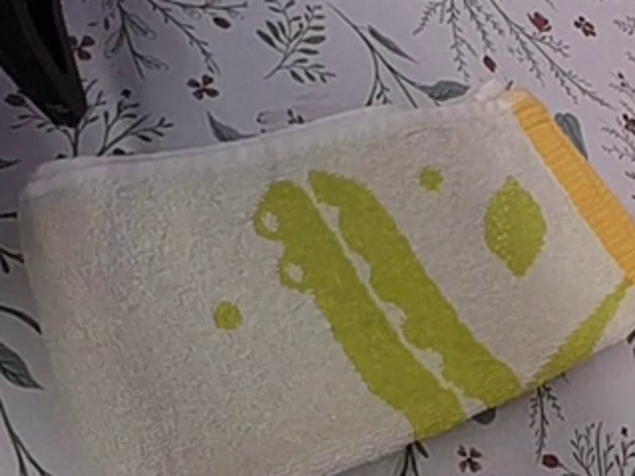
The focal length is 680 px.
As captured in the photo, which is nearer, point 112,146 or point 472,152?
point 112,146

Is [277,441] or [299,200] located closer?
[277,441]

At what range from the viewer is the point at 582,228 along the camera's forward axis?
273 mm

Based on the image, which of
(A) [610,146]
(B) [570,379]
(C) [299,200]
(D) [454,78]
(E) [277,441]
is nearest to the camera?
(E) [277,441]

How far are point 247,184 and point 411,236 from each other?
2.52 inches

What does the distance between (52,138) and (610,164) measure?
27.1 cm

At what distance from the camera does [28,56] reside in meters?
0.164

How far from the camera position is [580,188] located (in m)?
0.280

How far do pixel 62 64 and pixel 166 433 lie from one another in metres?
0.112

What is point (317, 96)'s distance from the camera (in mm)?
286

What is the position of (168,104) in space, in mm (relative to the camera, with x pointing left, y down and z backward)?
(59, -52, -260)

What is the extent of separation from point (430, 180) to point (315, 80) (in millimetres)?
71

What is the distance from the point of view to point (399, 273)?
0.245 metres

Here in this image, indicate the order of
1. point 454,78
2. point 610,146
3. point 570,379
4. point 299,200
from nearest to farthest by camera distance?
point 299,200 < point 570,379 < point 454,78 < point 610,146

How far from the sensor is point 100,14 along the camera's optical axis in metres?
0.268

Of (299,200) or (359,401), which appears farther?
(299,200)

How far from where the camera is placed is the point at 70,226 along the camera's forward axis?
0.201m

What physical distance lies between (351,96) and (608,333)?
0.484 feet

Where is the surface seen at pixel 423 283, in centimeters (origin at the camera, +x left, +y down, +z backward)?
(-3.9, 1.7, -24.5)

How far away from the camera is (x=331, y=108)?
28.6 centimetres

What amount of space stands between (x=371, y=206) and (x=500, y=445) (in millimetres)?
103

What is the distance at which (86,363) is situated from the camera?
18.9cm

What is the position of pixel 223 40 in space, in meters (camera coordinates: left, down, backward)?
(0.041, -0.085, -0.283)
